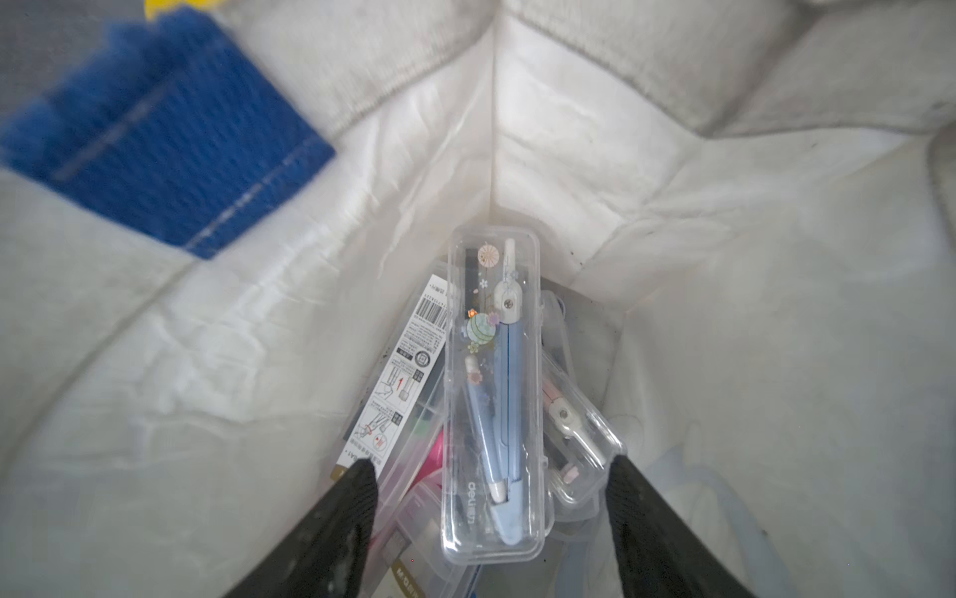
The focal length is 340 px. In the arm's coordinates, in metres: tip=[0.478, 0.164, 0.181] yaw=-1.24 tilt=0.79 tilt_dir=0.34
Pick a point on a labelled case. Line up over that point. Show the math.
Labelled case: at (408, 372)
Where the gripper would land: (487, 455)
Gap right in the image ≈ -0.041 m
Gap up in the image ≈ 0.035 m
Image right, in the arm's axes = (cos(yaw), sin(yaw)) = (cos(-1.24), sin(-1.24)) = (0.325, -0.946)
Image up, in the arm's axes = (-sin(yaw), cos(yaw)) = (0.946, 0.325)
Move = gap right × image right + gap up × image up = -0.041 × (0.325, -0.946) + 0.035 × (0.946, 0.325) = (0.020, 0.050) m
Goal = tip + move = (0.478, 0.164) + (0.020, 0.050) = (0.498, 0.214) m
Distance to move = √(0.020² + 0.050²) = 0.054 m
Already lined up (within 0.02 m)? 0.054 ≥ 0.02, so no
